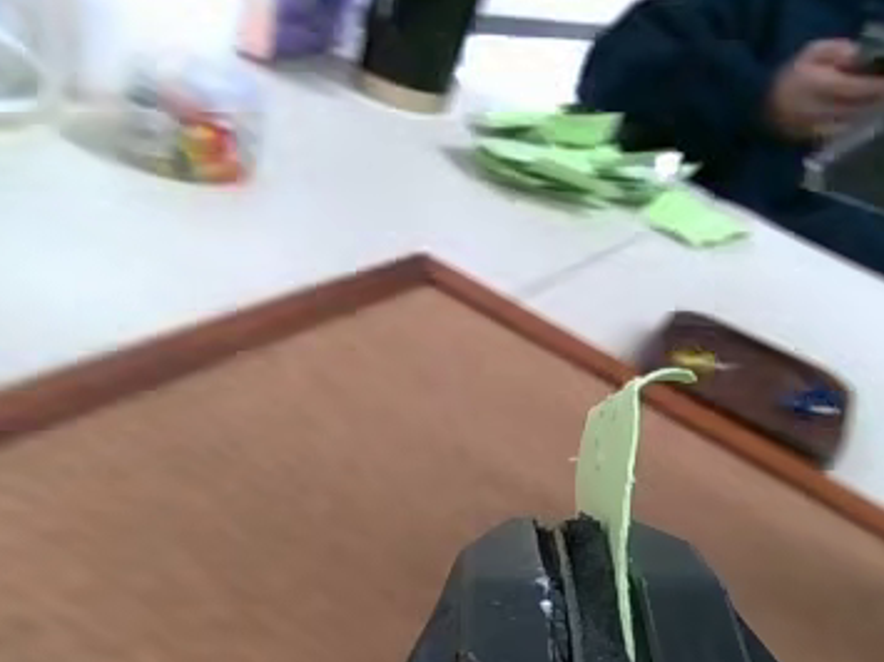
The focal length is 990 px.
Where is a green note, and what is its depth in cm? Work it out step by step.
Pixel: (678, 210)
Edges: (652, 199), (733, 240)
Size in pixels = √((733 - 652)² + (240 - 199)²) = 91 px
Real size ≈ 5.8 cm
Distance from the camera = focal length × real size / size in pixels = 990 × 5.8 / 91 = 63.1 cm
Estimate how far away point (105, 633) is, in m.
0.204
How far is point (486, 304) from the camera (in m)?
0.382
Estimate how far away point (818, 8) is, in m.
0.943
